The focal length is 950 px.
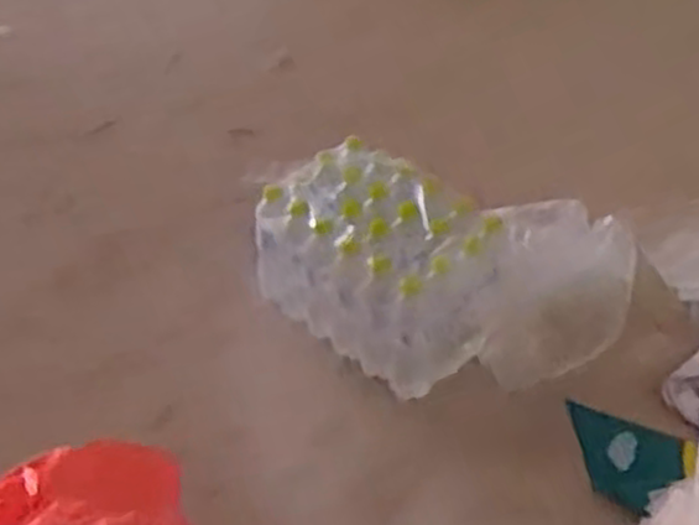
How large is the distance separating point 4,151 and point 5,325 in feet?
1.320

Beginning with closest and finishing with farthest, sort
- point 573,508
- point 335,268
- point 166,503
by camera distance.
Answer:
1. point 166,503
2. point 573,508
3. point 335,268

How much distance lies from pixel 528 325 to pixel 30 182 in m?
1.042

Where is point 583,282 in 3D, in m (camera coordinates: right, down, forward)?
(0.387, 0.034, 1.561)

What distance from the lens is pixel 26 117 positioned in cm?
207.8

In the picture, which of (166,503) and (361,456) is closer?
(166,503)

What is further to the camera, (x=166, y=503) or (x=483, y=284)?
(x=483, y=284)

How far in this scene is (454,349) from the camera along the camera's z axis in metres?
1.550

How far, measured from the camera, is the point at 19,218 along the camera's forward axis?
1862 millimetres

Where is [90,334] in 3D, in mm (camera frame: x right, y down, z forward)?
(-474, 133, 1758)

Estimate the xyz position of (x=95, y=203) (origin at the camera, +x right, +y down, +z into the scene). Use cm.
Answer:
(-50.1, -11.6, 189.5)

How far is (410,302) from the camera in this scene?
154.3cm

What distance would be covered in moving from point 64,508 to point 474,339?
0.690 meters

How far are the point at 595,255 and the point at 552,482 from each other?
39.0cm

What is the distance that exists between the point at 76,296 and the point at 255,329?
0.372 meters

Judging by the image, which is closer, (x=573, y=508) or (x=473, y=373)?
(x=573, y=508)

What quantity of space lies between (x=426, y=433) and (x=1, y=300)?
2.834 ft

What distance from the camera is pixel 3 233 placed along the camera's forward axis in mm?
1855

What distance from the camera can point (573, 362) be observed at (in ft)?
5.067

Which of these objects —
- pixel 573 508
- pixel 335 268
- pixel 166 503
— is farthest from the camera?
pixel 335 268

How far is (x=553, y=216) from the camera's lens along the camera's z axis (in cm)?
158.7

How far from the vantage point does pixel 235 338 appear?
169.4cm

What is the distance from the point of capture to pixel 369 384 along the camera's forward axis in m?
1.566
